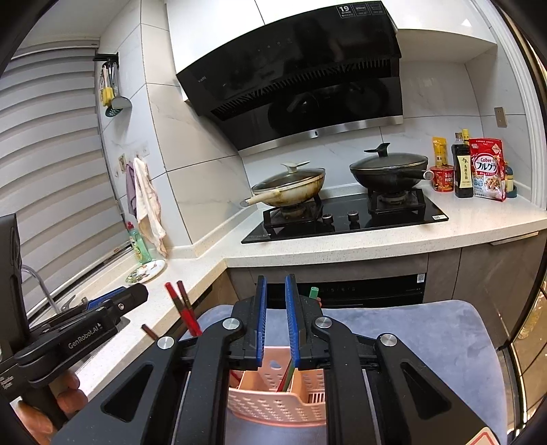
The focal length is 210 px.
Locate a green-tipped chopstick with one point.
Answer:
(314, 292)

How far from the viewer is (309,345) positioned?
6.8 cm

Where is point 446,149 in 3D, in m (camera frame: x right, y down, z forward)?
(0.877, -0.410, 0.757)

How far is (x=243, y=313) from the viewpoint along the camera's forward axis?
88mm

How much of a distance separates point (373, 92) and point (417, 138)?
0.34m

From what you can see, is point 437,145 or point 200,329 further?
point 437,145

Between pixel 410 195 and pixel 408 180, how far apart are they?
0.16 m

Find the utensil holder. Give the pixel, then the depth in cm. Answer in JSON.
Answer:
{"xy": [273, 404], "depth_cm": 18.2}

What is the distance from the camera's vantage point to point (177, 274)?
0.70m

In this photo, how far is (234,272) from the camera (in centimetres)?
76.1

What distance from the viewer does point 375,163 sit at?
64.8 cm

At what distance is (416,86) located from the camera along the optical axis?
0.70 m

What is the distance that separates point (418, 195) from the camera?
25.48 inches

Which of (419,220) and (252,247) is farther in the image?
(252,247)

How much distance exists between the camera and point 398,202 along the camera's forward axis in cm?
71.1

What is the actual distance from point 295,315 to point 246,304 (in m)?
0.02

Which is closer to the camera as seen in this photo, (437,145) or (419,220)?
(419,220)

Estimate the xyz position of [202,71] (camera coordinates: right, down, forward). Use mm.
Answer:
(-303, -666, 666)

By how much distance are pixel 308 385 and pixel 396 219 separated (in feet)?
1.92
